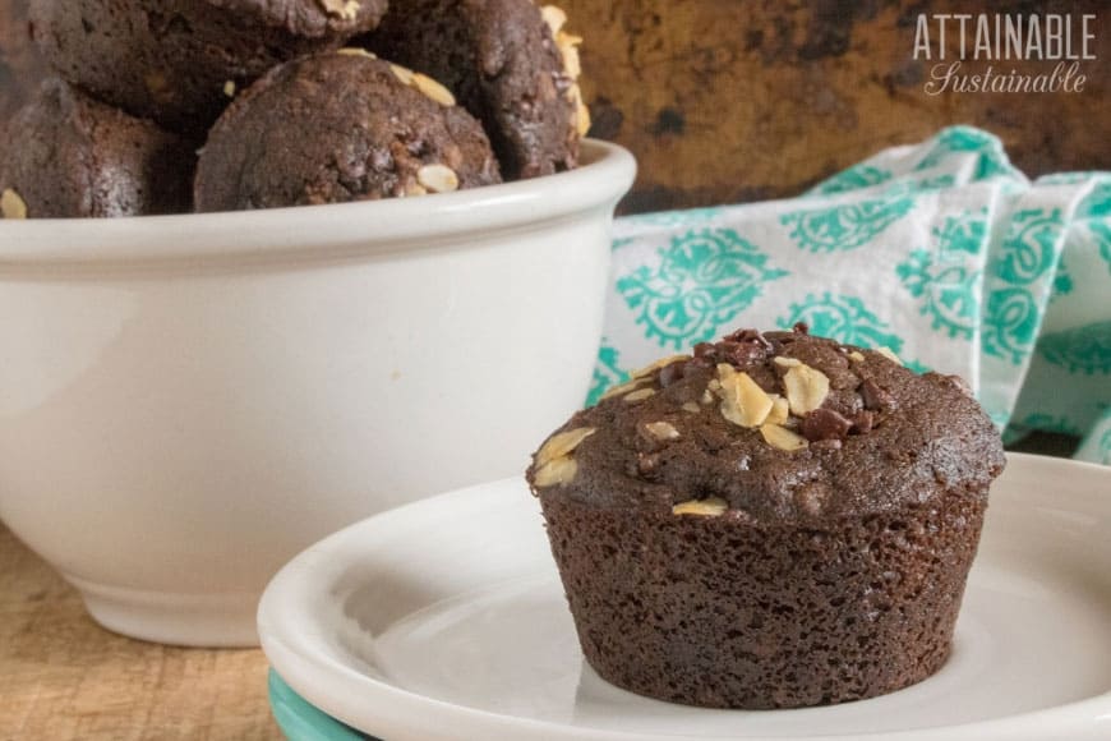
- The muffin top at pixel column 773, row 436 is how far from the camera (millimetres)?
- Along the camera's viewing axis, the muffin top at pixel column 773, row 436 is 363 mm out.
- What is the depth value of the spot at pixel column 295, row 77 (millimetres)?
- The camera sees the spot at pixel column 295, row 77 at a depth of 431 mm.
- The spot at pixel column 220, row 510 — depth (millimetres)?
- Along the camera's viewing axis, the spot at pixel column 220, row 510 is 435 mm out.
